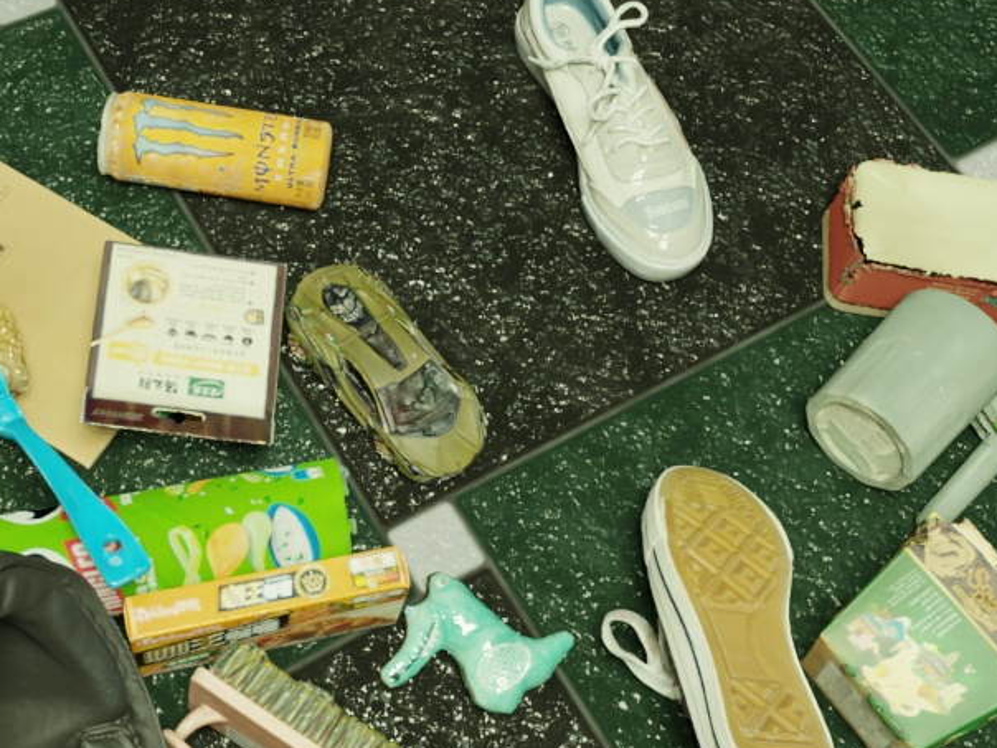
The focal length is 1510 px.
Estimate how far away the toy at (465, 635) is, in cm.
86.8
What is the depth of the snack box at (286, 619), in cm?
84.2
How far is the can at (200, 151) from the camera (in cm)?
98.9
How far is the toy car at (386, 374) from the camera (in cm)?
93.9
